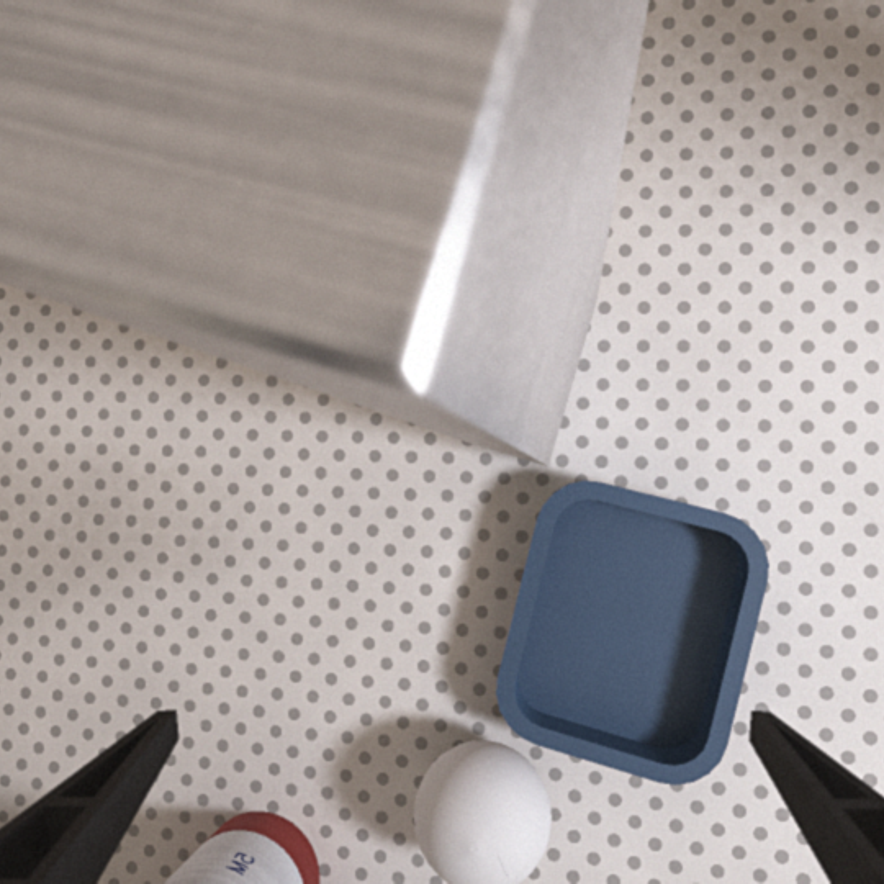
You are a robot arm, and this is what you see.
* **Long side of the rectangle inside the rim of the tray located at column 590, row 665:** 7.3 centimeters
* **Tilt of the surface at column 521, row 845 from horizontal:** 39°
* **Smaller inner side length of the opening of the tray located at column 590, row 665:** 6.0 centimeters
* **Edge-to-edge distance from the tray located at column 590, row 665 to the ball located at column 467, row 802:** 0.5 centimeters
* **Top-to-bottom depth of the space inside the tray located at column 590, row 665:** 1.4 centimeters
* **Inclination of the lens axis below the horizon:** 80°
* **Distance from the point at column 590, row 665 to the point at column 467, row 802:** 5.9 centimeters
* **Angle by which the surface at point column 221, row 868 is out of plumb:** 0°
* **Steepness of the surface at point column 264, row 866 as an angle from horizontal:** 90°
